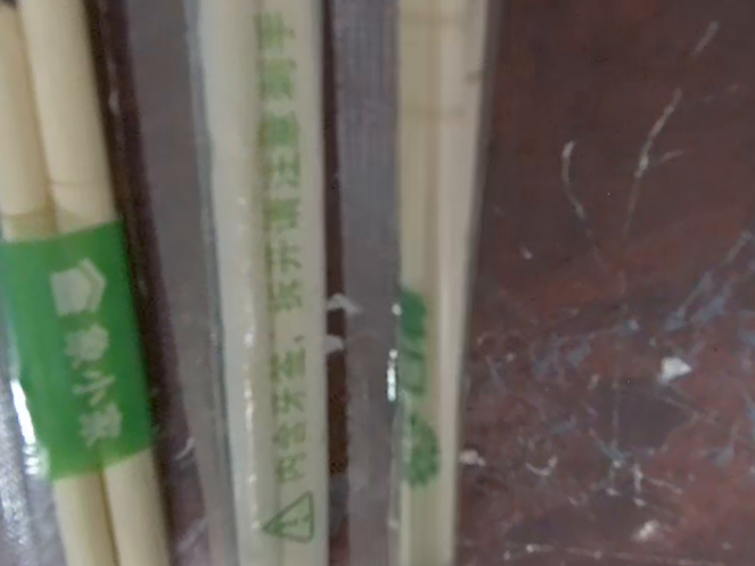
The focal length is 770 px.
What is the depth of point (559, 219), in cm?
9.3
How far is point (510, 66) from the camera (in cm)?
8.6
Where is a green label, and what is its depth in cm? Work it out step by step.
Location: (64, 278)
Opposite edges: (56, 236), (98, 470)
Size in the image = sqrt((98 - 56)^2 + (470 - 236)^2) = 238 px
True size: about 2.7 cm
Distance from the camera = focal length * true size / size in the image = 770 * 2.7 / 238 = 8.7 cm
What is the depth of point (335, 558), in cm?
10.2
